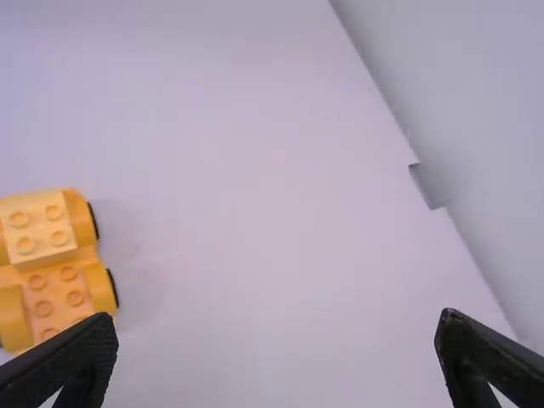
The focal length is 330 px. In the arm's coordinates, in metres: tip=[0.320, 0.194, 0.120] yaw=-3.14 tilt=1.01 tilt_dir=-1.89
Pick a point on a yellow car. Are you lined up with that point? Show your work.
Yellow car: at (55, 282)
Spot straight below the gripper: (170, 359)
Gap right in the image: about -0.076 m
Gap up in the image: about 0.038 m
Image right, in the arm's axes = (cos(yaw), sin(yaw)) = (cos(-3.14), sin(-3.14)) = (-1.000, -0.002)
Image up, in the arm's axes = (-sin(yaw), cos(yaw)) = (0.002, -1.000)
Move = gap right * image right + gap up * image up = -0.076 * (-1.000, -0.002) + 0.038 * (0.002, -1.000) = (0.076, -0.038) m
Goal = tip + move = (0.320, 0.194) + (0.076, -0.038) = (0.396, 0.156) m
Distance to move = sqrt(0.076^2 + (-0.038)^2) = 0.085 m
Lined up (within 0.02 m)? 0.085 >= 0.02, so no
